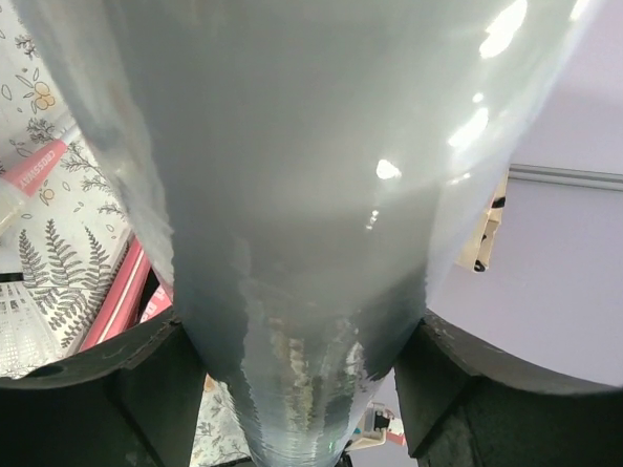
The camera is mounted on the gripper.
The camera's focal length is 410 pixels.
the point at (41, 84) depth from viewpoint: 274 mm.
camera-to-point at (373, 112) distance: 50 mm.
the point at (523, 246) behind the point at (436, 361) (depth): 799 mm.
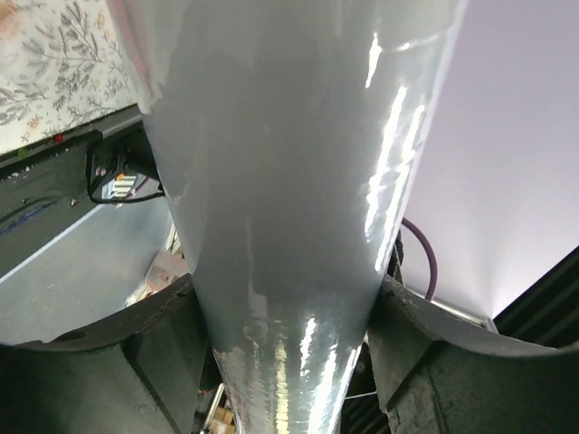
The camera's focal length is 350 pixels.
the point at (166, 246) depth from viewpoint: 1017 mm.
camera-to-point at (537, 147) distance: 687 mm.
